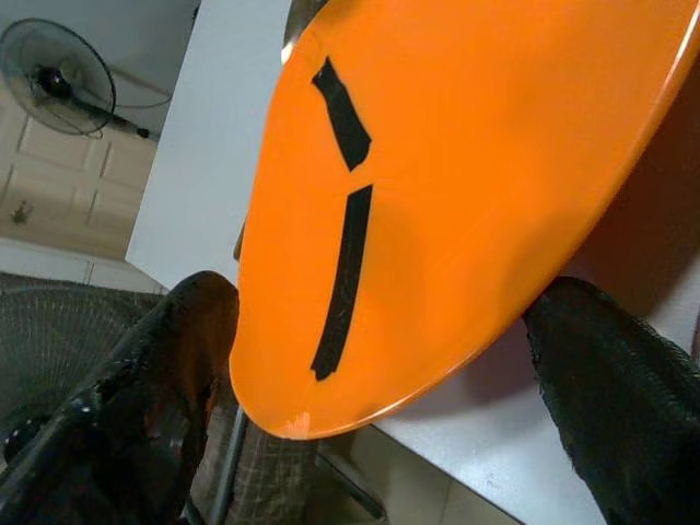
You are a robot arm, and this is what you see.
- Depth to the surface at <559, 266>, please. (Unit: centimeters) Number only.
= 8.1
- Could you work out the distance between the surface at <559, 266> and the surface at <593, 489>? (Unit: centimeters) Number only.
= 3.8
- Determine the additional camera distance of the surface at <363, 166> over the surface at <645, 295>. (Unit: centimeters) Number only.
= 7.9
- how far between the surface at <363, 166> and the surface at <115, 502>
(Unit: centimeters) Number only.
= 14.5
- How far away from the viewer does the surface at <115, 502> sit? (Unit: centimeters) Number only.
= 6.1
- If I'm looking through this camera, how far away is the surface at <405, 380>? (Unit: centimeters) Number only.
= 10.8
